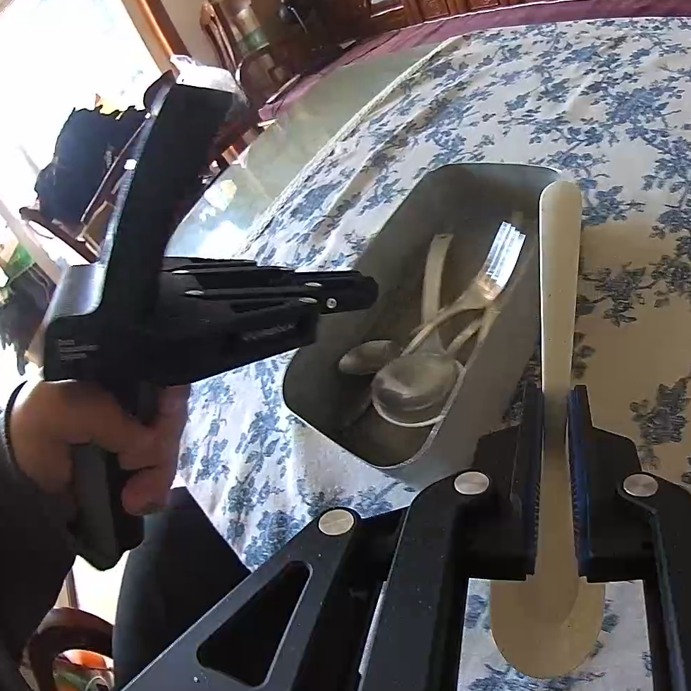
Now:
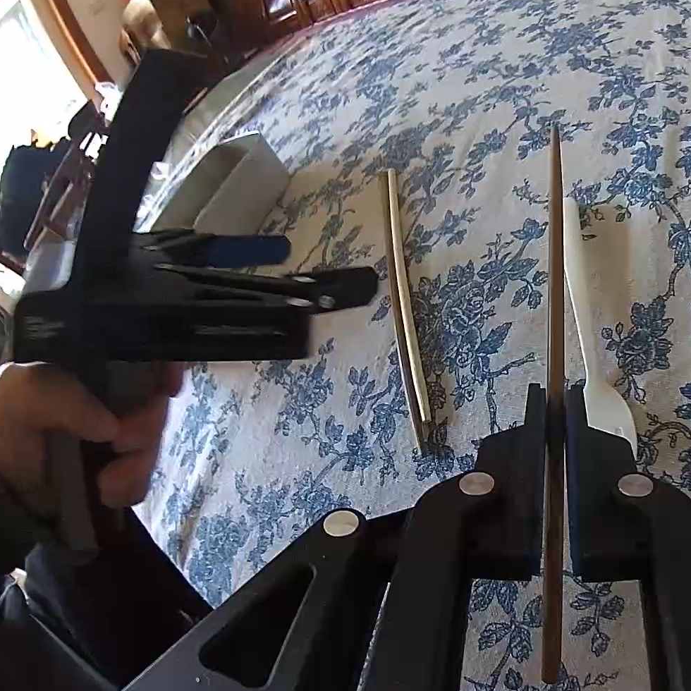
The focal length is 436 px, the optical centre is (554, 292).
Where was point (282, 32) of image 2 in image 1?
[383, 28]
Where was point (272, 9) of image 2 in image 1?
[375, 0]
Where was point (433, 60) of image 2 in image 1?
out of view
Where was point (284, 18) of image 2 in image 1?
[388, 12]
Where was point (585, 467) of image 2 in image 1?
on the gripper
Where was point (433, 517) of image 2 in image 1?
on the gripper
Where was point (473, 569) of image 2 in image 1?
on the gripper
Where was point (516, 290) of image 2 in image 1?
out of view
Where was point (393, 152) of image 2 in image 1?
out of view
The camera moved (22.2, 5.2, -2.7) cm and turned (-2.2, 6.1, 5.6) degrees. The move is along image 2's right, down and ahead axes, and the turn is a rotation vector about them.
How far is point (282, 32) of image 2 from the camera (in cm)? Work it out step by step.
In image 1: (383, 28)
Lens distortion: too large to triangulate
Depth by eye ≈ 136.2 cm
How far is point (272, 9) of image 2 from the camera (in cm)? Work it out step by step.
In image 1: (375, 0)
Lens distortion: too large to triangulate
Depth by eye ≈ 129.7 cm
